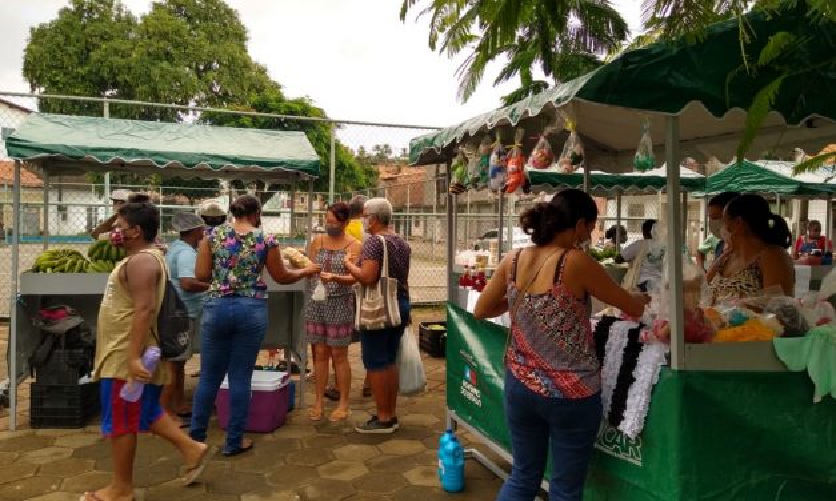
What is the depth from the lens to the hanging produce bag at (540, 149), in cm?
338.1
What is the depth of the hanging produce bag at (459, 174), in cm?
392.6
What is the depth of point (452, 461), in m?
3.535
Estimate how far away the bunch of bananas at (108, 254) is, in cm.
486.3
